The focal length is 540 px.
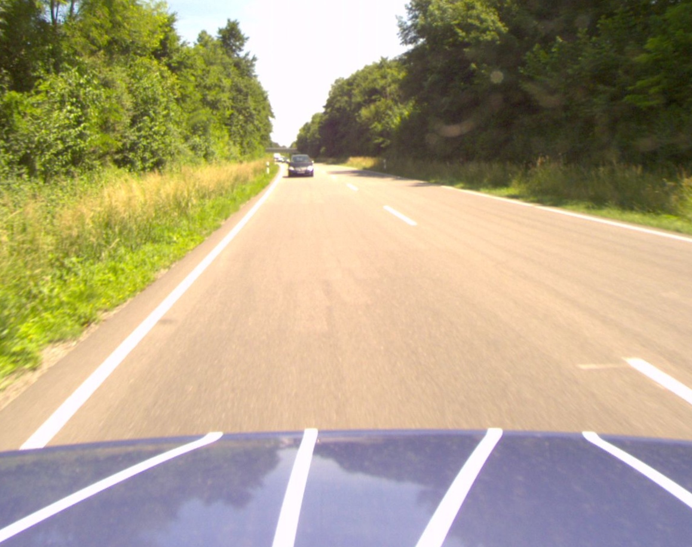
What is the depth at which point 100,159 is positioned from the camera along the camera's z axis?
15.2 m

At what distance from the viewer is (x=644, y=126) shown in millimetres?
19358

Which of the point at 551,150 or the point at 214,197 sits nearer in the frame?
the point at 214,197

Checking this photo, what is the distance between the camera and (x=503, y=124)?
3126 cm

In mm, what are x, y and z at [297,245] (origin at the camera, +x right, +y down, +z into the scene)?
(-923, -539, 10104)

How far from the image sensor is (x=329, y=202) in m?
18.5

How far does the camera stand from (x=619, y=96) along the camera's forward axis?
1957cm

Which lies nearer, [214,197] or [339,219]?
[339,219]

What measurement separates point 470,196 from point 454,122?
21.4 meters

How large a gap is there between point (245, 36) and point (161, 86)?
45.0 m

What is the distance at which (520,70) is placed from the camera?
27.9 metres

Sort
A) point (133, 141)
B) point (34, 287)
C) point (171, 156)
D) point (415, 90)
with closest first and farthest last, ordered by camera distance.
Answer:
point (34, 287) → point (133, 141) → point (171, 156) → point (415, 90)

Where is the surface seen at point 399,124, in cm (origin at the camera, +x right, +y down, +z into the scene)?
(574, -1610, 5761)

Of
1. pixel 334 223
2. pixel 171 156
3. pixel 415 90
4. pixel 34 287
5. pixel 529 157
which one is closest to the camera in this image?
pixel 34 287

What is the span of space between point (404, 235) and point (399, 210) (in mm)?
4614

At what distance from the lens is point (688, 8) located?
17371mm

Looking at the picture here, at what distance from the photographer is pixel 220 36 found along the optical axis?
6071 centimetres

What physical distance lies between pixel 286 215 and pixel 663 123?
1292 cm

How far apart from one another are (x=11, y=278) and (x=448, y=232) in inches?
310

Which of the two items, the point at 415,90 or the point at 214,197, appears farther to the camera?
the point at 415,90

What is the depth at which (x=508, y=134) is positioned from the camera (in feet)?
104

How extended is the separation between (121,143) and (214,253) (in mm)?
9320

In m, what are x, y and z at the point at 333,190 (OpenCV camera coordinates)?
(-0.60, -3.66, 23.76)
